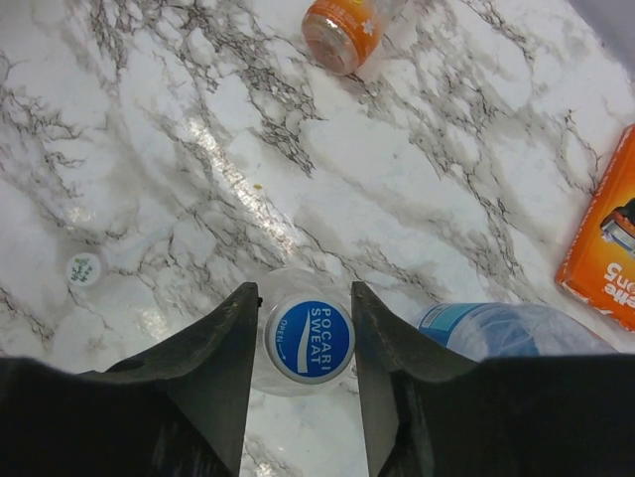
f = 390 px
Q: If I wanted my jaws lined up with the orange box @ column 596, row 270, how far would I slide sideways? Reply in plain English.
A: The TCP must translate sideways to align with the orange box @ column 596, row 270, by 24.6 centimeters to the right.
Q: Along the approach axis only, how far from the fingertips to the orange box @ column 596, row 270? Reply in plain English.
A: To be level with the orange box @ column 596, row 270, the gripper must still advance 11.2 centimeters.
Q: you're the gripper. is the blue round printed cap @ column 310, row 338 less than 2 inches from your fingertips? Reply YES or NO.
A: YES
